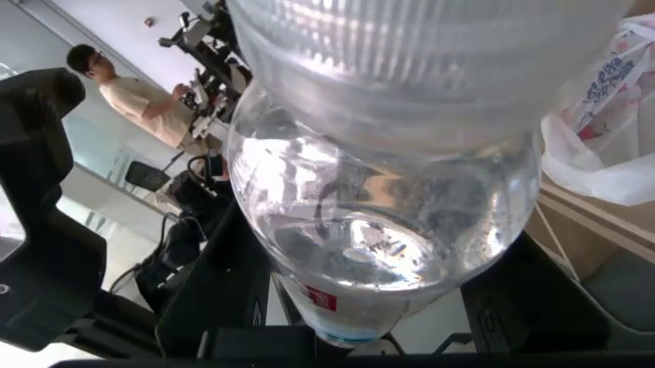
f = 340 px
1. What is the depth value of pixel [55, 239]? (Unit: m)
0.277 m
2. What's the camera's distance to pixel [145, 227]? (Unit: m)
4.034 m
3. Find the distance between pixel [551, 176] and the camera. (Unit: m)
0.565 m
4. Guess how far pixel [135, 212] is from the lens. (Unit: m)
4.030 m
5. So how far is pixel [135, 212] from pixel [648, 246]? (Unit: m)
4.529 m
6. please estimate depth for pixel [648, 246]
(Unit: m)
0.473 m
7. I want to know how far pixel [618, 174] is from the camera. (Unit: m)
0.468 m
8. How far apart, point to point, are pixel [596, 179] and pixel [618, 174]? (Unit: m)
0.026 m
